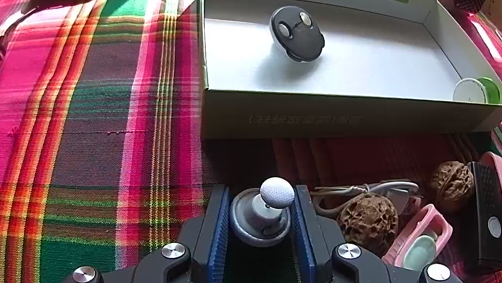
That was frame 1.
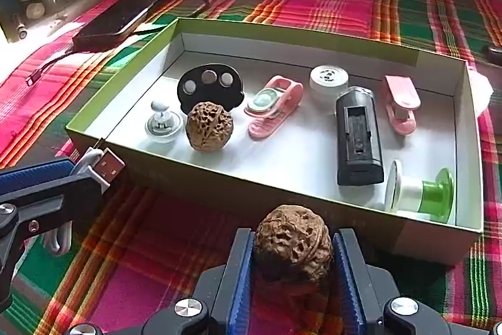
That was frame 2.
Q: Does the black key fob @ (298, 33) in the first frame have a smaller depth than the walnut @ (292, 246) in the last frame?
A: No
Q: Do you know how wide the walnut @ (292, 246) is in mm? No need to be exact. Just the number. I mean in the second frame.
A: 25
